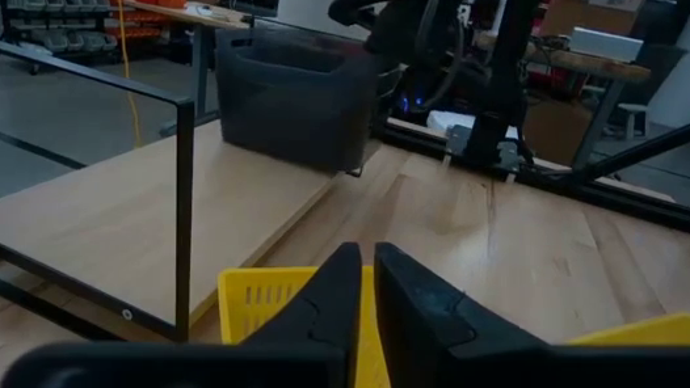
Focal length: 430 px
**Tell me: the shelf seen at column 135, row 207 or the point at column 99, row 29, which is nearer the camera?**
the shelf seen at column 135, row 207

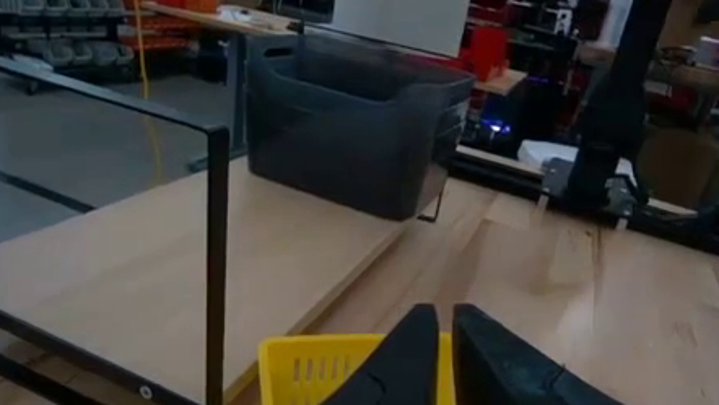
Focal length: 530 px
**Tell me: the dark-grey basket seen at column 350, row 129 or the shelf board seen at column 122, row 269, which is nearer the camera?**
the shelf board

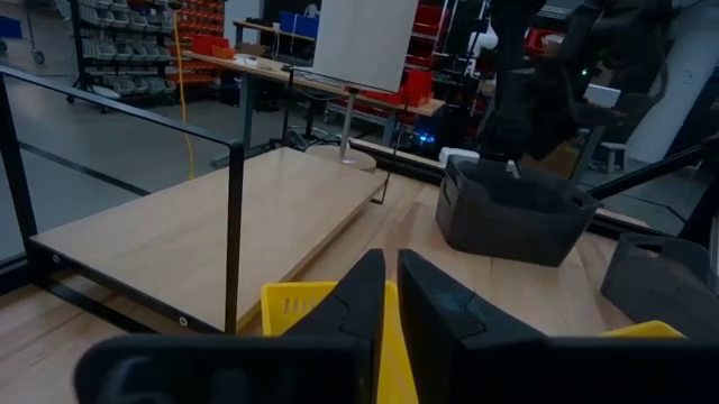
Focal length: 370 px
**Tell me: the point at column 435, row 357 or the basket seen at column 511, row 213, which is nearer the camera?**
the point at column 435, row 357

